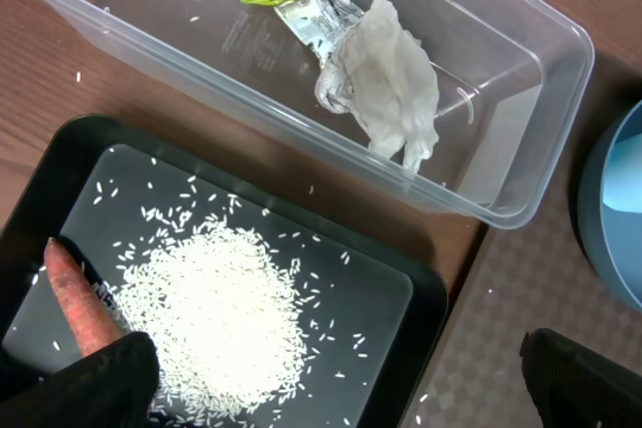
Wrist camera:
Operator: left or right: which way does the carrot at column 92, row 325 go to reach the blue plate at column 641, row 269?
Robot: Right
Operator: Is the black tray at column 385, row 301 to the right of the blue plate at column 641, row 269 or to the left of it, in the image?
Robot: Left
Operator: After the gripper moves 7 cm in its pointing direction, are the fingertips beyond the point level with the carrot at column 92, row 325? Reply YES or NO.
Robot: NO
